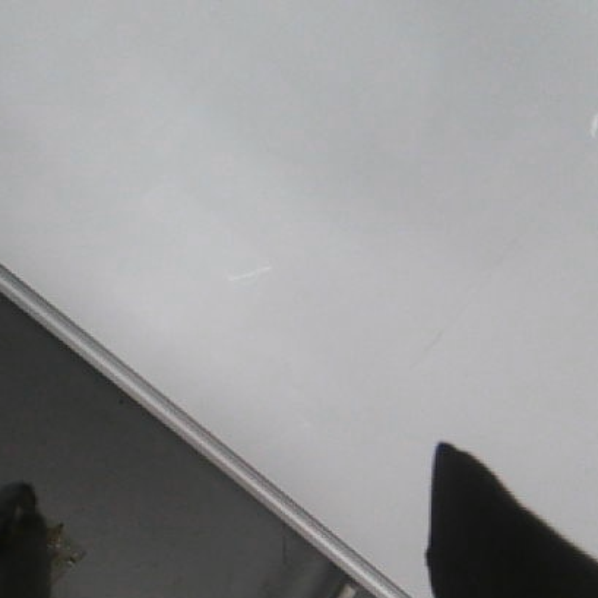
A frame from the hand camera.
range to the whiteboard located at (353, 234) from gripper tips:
10.2 in
